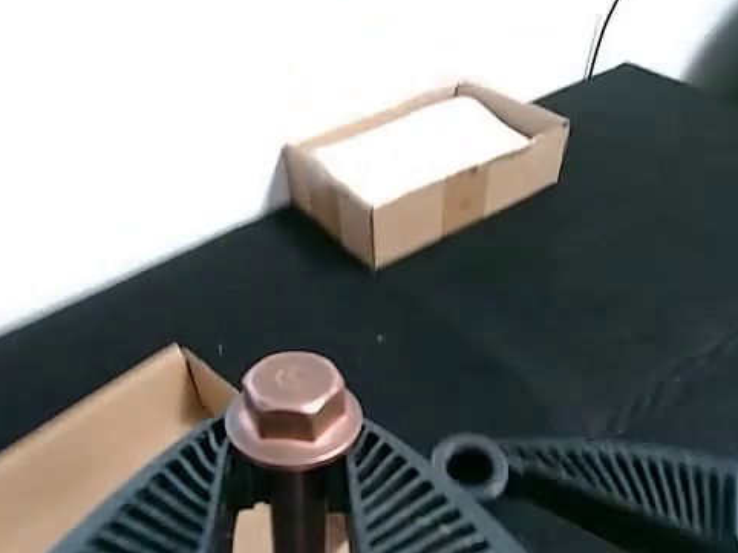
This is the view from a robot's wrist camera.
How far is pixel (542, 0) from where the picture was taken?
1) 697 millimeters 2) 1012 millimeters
1
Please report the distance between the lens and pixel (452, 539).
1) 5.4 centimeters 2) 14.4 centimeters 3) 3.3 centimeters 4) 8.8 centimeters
4
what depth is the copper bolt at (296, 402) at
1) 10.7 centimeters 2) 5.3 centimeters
1
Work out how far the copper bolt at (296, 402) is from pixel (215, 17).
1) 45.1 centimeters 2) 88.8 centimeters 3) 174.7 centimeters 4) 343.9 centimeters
1
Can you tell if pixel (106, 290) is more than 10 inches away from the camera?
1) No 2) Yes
2
